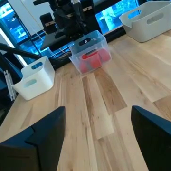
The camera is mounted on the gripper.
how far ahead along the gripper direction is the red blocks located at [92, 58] Around 42.0 cm
